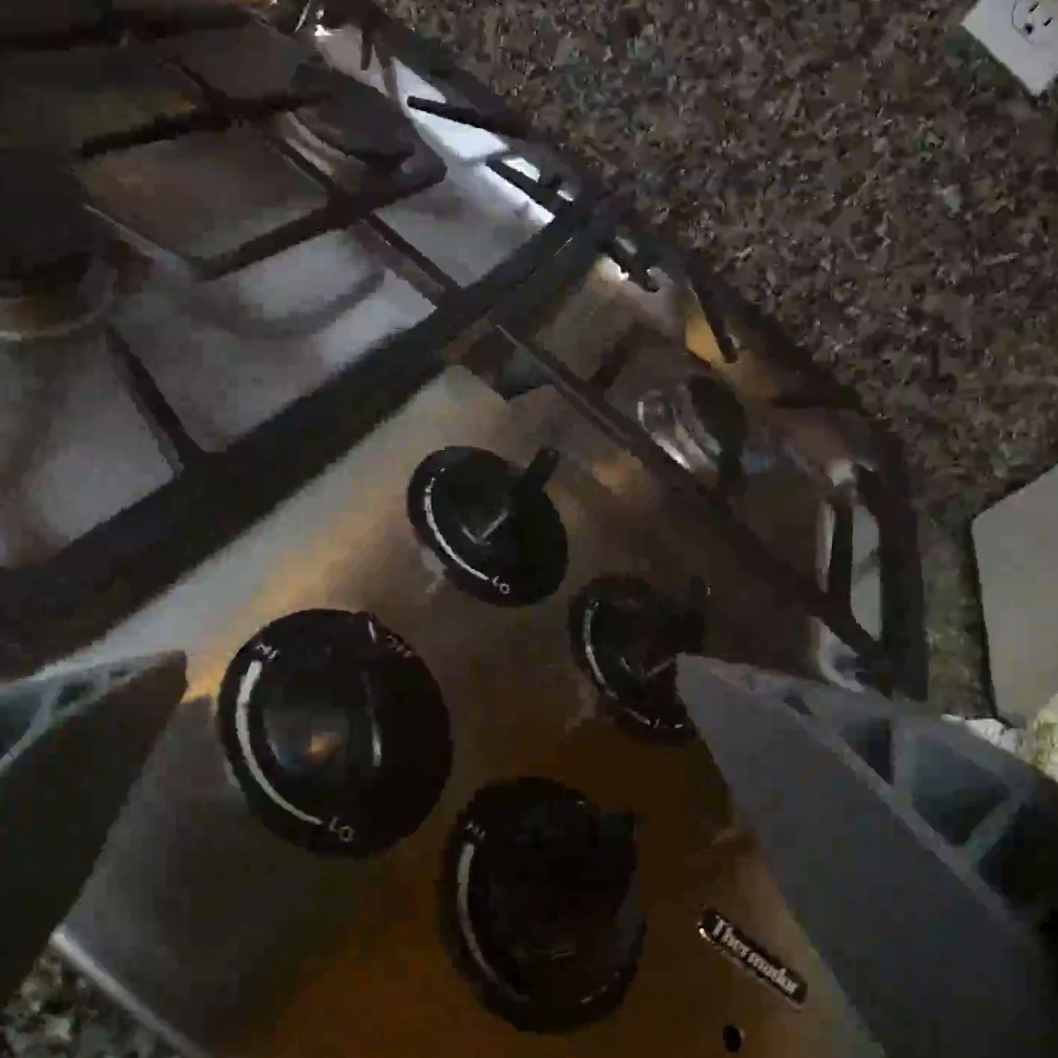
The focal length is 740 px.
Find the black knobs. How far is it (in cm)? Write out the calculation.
Pixel: (335, 730)
Endpoints: (289, 614), (383, 851)
Size in the image = sqrt((383 - 289)**2 + (851 - 614)**2) = 255 px
True size ~ 6.8 cm
Depth = focal length * true size / size in the image = 740 * 6.8 / 255 = 19.7 cm
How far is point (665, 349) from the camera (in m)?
0.409
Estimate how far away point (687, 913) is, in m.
0.214
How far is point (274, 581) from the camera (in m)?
0.220
